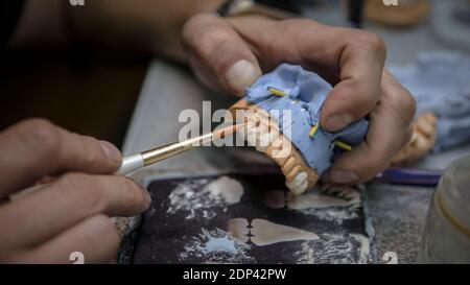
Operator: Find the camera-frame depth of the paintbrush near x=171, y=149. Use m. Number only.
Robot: 0.397
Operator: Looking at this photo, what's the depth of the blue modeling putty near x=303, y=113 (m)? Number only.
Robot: 0.405
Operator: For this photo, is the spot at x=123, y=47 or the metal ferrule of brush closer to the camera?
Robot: metal ferrule of brush
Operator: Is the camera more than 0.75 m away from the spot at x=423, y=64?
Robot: nope
